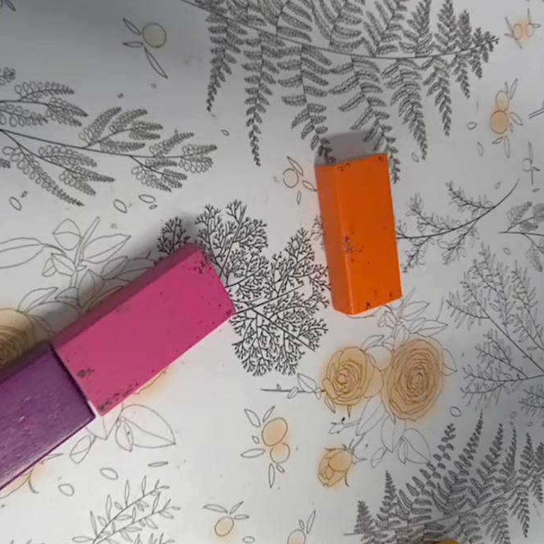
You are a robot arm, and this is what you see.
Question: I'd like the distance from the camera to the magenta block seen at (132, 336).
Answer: Close to 19.0 centimeters.

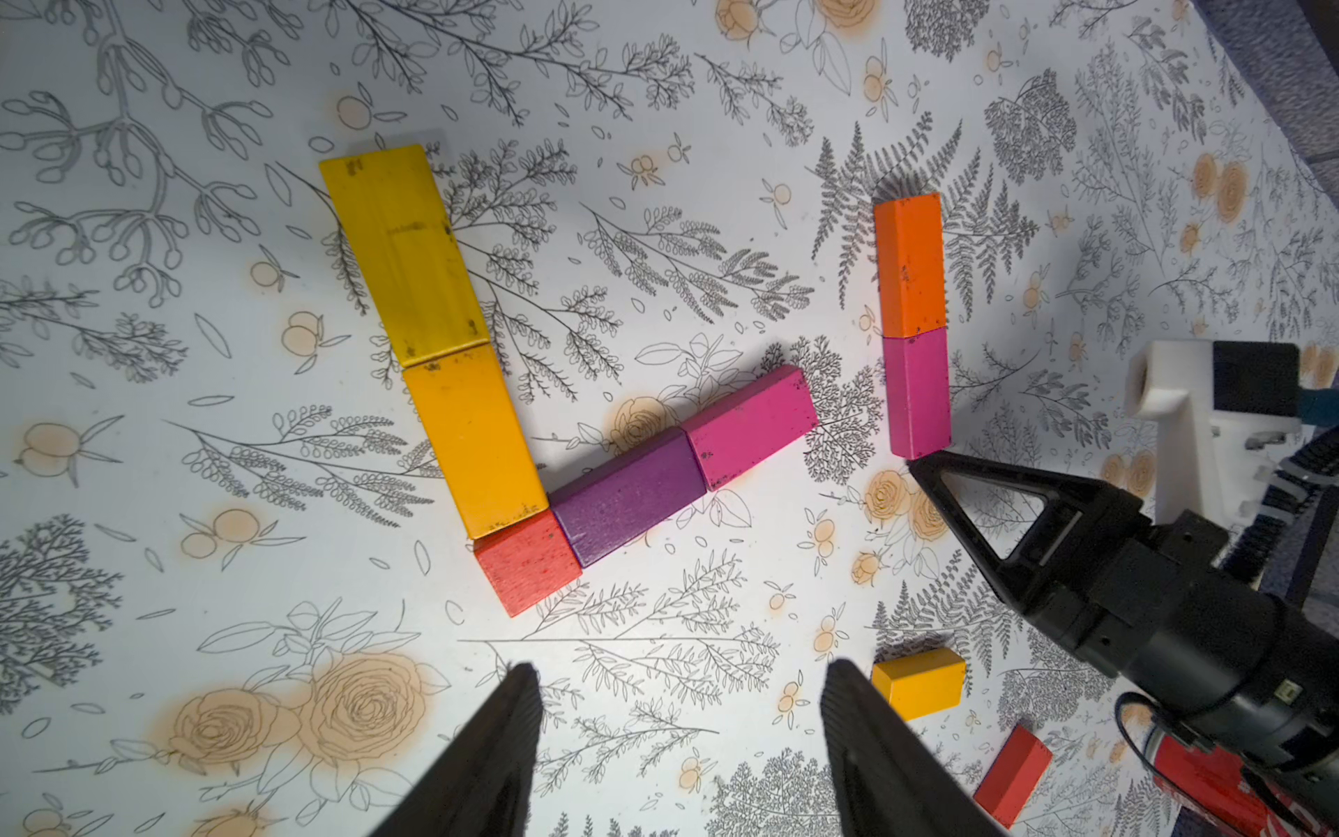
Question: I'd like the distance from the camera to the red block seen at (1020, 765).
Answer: Close to 33.4 centimeters.

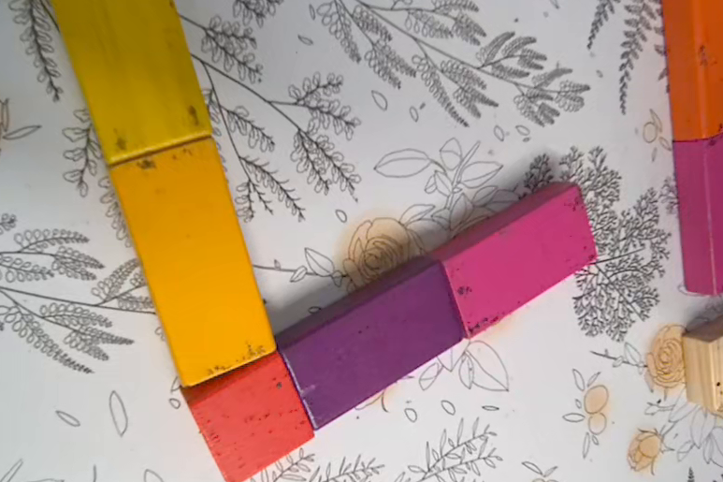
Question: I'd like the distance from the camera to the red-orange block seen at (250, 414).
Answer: Close to 18.8 centimeters.

